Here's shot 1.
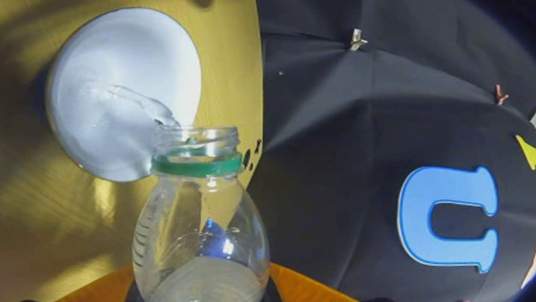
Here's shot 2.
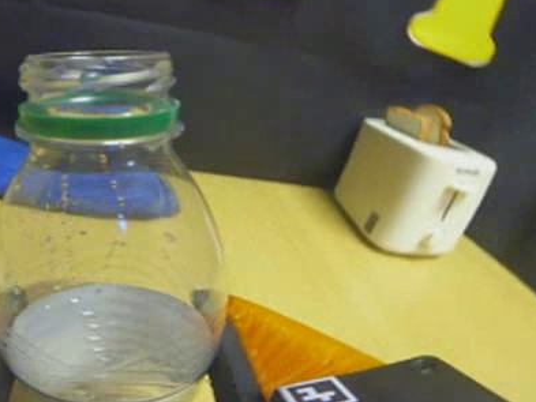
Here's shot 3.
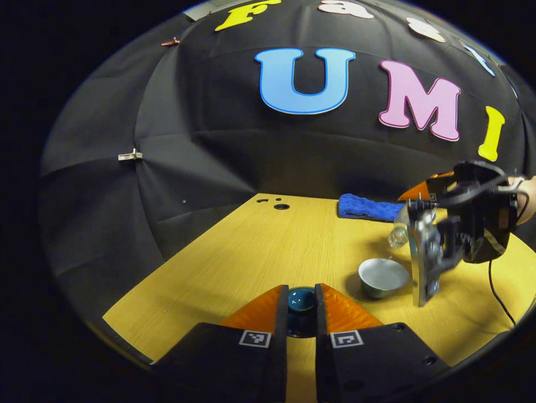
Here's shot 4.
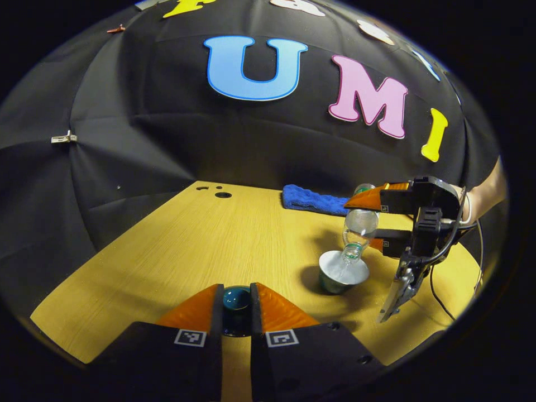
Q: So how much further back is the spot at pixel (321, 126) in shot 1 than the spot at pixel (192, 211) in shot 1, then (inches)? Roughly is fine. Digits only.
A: 20
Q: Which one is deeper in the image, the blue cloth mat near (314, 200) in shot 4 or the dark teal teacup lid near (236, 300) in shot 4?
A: blue cloth mat
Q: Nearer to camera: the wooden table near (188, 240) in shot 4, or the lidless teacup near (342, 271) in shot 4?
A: lidless teacup
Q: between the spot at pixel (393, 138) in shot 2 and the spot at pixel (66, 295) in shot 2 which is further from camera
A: spot at pixel (393, 138) in shot 2
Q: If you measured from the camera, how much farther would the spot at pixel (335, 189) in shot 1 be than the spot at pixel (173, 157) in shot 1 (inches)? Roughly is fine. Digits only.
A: 18
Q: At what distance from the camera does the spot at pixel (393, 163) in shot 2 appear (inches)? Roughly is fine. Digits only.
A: 21
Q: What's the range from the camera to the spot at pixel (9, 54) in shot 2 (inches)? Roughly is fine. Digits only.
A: 18
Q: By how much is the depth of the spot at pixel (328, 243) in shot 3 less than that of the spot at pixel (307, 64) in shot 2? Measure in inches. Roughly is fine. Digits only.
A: 8
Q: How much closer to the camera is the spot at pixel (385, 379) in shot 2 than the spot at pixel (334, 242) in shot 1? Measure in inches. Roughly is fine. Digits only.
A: 15
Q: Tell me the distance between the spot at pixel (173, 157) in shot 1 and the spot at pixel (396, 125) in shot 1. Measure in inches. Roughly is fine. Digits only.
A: 22
